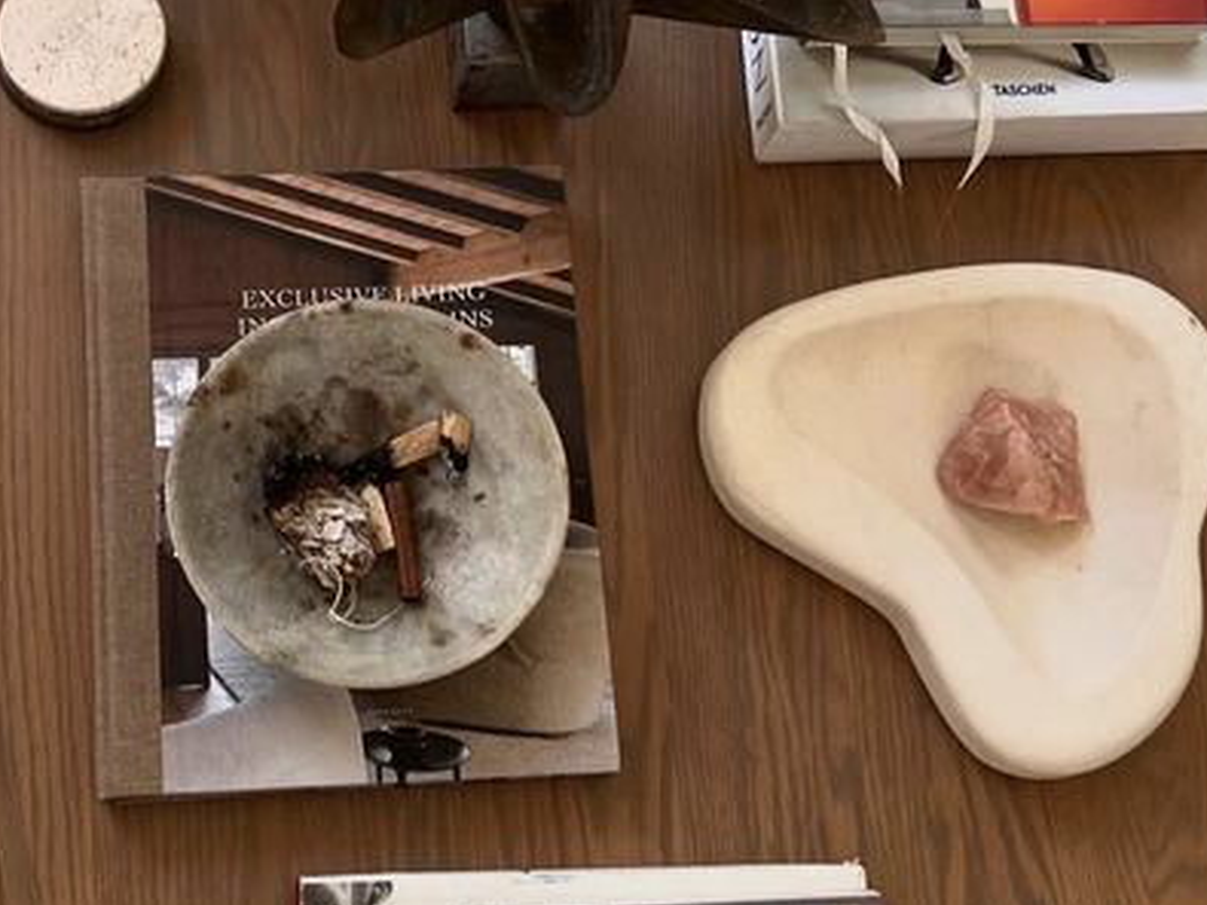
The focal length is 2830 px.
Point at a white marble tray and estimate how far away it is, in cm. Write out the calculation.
Location: (964, 570)
Opposite edges: (774, 313), (1190, 674)
Size in the image = sqrt((1190 - 774)^2 + (674 - 313)^2) = 551 px
Physical size: about 26.0 cm
Depth = focal length * physical size / size in the image = 2830 * 26.0 / 551 = 133.5 cm
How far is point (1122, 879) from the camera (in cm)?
130.1
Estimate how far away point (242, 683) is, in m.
1.291
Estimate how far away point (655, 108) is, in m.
1.406
